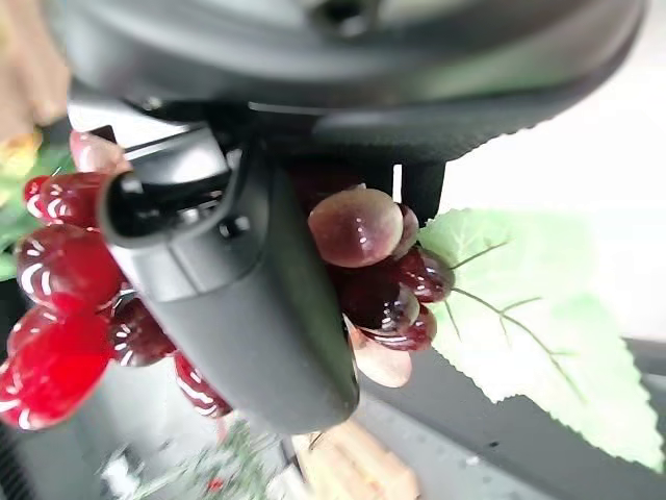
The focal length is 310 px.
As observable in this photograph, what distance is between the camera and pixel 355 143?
68 millimetres

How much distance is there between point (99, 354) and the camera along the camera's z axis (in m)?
0.10

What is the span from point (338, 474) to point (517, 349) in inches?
28.19

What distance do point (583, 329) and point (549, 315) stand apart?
0.057 feet

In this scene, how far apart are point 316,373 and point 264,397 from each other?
1.3cm

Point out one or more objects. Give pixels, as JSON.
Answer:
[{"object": "red grapes", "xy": [54, 313]}]

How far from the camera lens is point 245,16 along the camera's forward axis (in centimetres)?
4.0

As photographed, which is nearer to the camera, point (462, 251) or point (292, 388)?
point (292, 388)

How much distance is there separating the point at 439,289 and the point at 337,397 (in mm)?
55

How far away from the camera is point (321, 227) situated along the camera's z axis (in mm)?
87

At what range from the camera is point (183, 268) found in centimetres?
5.0

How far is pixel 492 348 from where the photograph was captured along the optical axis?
6.30 inches

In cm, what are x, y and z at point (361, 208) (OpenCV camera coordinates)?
(0.8, -1.4, 8.5)

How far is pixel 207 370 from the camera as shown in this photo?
6.6cm

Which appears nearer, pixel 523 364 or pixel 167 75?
pixel 167 75

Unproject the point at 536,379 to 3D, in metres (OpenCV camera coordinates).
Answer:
(0.103, 0.060, 0.155)

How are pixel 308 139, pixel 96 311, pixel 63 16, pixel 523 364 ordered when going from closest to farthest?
pixel 63 16 < pixel 308 139 < pixel 96 311 < pixel 523 364

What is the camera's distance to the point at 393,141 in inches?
2.65
